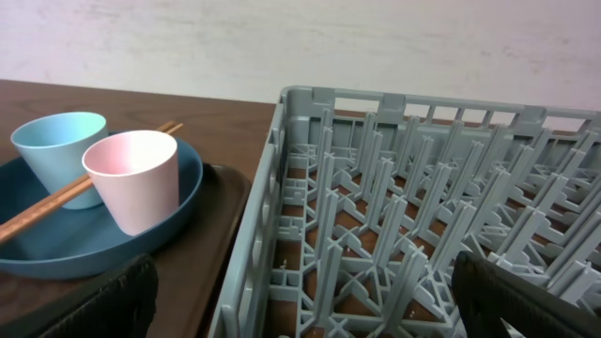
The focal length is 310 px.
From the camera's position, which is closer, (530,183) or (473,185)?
(473,185)

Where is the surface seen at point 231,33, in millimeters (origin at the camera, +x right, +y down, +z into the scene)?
(-118, -239, 541)

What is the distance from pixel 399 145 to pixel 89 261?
0.359 metres

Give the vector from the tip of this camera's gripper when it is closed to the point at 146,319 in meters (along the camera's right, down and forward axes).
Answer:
(-0.045, 0.010, -0.006)

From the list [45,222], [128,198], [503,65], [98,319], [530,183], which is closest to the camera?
[98,319]

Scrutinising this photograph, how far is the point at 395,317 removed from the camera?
0.220 metres

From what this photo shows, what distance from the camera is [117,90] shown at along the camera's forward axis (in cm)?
61.5

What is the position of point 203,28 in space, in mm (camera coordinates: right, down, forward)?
(-168, -248, 540)

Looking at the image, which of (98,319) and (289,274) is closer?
(98,319)

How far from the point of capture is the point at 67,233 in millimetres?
293

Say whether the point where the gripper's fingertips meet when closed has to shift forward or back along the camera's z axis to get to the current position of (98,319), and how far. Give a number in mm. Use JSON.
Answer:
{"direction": "back", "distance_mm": 26}

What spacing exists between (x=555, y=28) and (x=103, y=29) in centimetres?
78.3

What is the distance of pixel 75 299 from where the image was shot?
6.5 cm

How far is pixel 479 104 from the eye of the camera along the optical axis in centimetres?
39.5

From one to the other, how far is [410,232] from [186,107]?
0.449 metres

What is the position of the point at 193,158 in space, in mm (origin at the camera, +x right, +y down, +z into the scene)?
(-117, -11, 342)

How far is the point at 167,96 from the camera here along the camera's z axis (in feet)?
1.981

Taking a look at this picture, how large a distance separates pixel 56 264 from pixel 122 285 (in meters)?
0.192

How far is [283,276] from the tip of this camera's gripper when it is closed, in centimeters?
17.2

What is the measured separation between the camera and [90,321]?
0.219 ft

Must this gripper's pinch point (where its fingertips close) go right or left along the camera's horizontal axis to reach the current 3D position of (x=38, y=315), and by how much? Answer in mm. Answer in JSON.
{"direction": "left", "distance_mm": 50}

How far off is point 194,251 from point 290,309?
0.108 m

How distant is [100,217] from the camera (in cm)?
31.2

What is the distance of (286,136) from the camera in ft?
1.316

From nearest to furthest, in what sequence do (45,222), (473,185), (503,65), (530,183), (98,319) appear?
(98,319), (45,222), (473,185), (530,183), (503,65)

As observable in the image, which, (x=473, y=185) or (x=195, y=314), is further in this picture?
(x=473, y=185)

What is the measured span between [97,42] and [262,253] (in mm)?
581
